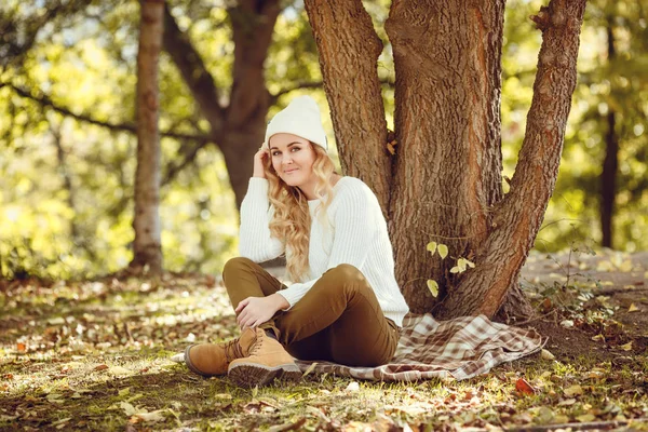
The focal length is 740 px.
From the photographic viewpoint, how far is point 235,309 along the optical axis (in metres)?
3.80

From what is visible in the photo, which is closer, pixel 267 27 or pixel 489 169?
pixel 489 169

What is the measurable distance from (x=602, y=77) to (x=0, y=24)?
7416 mm

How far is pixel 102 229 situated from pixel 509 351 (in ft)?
62.2

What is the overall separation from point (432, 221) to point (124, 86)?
11.9 metres

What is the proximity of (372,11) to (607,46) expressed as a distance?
639 centimetres

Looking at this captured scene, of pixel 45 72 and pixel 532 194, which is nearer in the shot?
pixel 532 194

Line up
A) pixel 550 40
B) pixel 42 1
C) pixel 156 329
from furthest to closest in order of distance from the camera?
pixel 42 1 > pixel 156 329 > pixel 550 40

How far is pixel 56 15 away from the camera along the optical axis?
9906mm

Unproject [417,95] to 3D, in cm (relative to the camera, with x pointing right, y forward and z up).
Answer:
(62, 493, 81)

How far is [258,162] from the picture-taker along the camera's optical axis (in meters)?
4.46

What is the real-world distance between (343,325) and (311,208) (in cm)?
77

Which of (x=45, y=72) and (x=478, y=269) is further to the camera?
(x=45, y=72)

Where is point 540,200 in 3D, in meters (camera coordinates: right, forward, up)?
(1.34, 4.57, 0.10)

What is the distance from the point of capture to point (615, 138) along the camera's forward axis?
15.1 m

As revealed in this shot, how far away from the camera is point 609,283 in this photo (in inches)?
247

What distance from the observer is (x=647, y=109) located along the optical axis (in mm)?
15148

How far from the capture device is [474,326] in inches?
180

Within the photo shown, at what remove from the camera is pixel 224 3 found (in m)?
12.0

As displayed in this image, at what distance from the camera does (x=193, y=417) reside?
3.24m

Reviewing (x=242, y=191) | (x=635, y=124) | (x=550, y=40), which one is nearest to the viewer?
(x=550, y=40)

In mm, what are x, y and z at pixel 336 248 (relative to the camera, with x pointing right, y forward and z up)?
(65, 3859, -173)

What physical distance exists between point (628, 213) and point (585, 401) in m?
16.5
